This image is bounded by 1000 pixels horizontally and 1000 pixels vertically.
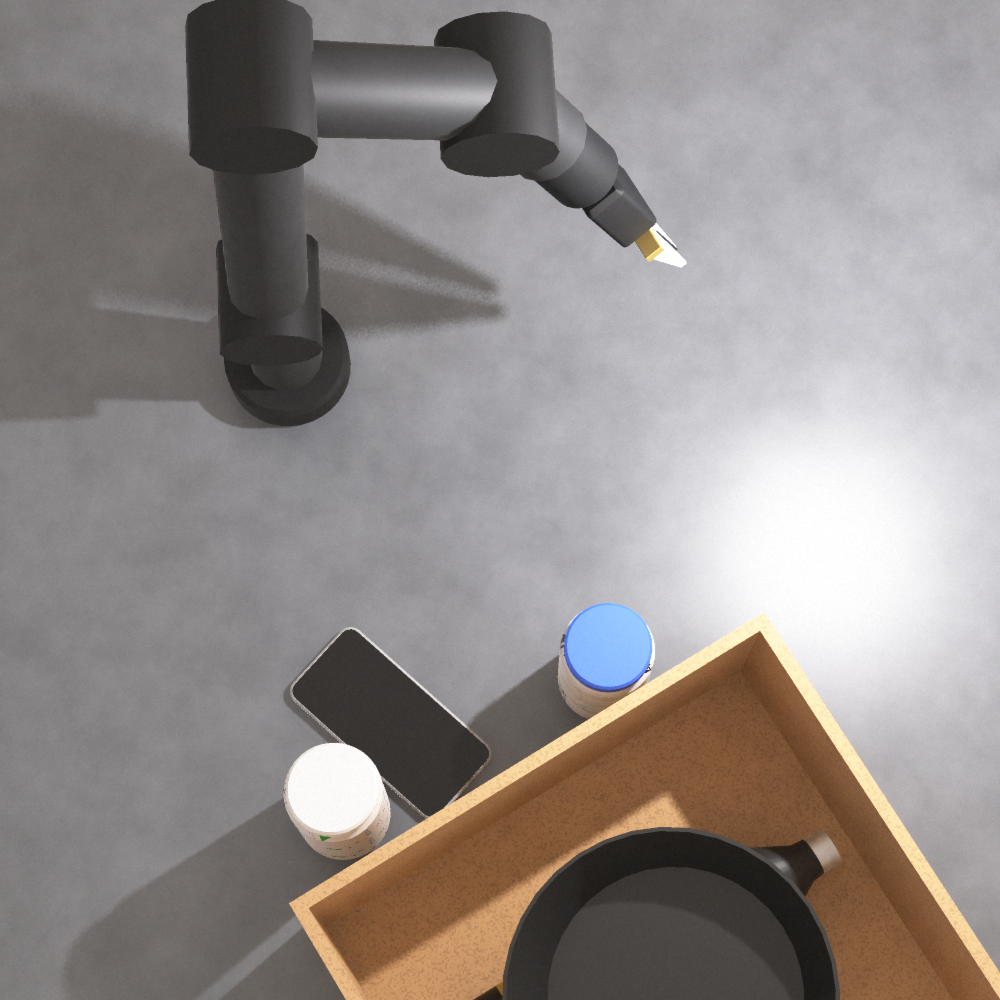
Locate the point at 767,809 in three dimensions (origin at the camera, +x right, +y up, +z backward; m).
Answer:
(0.208, -0.240, -2.005)

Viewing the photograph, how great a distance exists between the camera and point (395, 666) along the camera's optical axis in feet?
6.654

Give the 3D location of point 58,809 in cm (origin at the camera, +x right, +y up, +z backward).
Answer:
(-34.4, -24.1, -201.1)

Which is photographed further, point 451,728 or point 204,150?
point 451,728

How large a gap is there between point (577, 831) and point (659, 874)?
13.3cm

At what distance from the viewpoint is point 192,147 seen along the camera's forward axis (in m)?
1.519

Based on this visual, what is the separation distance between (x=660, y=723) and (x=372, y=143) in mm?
539

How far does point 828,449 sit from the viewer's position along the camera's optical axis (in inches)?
81.78

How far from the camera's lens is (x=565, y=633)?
1921 millimetres

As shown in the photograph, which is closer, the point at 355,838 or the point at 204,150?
the point at 204,150

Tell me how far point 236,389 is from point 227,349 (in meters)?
0.158

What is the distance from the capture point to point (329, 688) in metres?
2.024

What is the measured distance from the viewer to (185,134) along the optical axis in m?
2.146

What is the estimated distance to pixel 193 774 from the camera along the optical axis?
2017mm

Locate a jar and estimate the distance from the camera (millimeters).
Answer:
[337,801], 1861 millimeters

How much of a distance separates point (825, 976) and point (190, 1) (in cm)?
96.8

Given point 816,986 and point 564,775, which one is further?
point 564,775

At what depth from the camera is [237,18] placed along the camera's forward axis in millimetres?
1510
